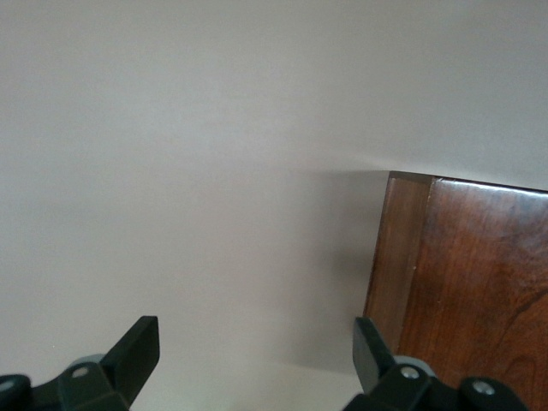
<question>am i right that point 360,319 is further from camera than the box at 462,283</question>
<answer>no</answer>
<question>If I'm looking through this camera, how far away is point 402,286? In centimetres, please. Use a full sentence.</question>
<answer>The depth of point 402,286 is 43.3 centimetres.</answer>
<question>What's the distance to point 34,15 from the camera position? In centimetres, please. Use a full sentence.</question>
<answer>In camera coordinates, point 34,15 has a depth of 61.5 centimetres.</answer>
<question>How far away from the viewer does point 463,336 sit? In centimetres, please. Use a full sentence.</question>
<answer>The camera sees point 463,336 at a depth of 40.7 centimetres.</answer>
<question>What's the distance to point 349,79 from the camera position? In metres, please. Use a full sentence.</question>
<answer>Looking through the camera, point 349,79 is about 0.579 metres away.</answer>
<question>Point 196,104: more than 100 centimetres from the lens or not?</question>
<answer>no</answer>
